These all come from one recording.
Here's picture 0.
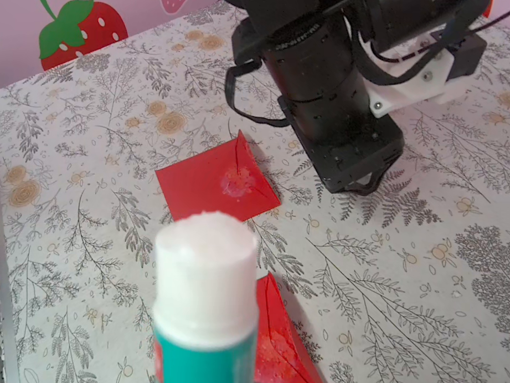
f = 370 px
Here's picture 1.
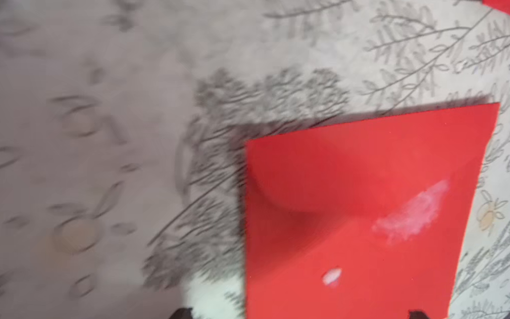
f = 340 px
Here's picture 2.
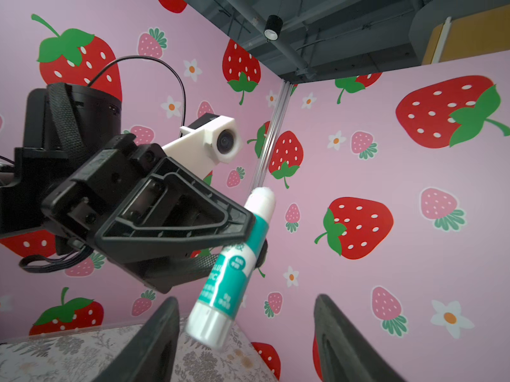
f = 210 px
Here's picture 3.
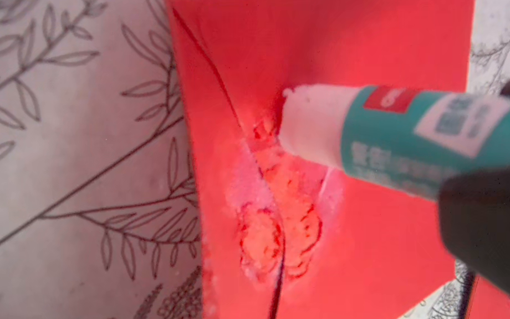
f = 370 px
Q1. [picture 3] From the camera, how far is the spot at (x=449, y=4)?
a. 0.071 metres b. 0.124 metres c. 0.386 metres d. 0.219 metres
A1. b.

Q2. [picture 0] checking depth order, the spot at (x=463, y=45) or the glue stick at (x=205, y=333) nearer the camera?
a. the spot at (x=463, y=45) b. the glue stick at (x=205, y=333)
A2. b.

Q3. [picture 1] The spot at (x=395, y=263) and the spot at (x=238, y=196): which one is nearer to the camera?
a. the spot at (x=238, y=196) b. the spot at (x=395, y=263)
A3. a.

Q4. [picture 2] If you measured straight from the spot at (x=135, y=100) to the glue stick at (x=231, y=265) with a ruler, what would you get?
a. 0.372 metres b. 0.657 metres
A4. b.

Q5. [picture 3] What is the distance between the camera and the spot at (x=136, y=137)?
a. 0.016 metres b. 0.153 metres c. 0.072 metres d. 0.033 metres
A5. c.

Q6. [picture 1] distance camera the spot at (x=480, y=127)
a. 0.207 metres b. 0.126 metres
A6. b.

